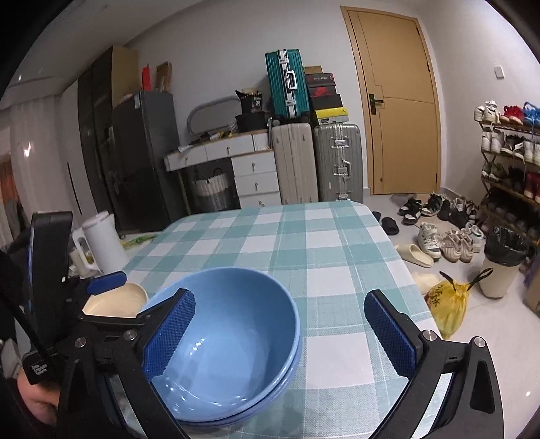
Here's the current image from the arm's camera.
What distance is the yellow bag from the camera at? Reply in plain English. Roughly 0.49 metres.
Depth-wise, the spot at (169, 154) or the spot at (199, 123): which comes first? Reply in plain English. the spot at (169, 154)
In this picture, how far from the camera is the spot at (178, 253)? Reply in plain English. It's about 0.50 metres away.
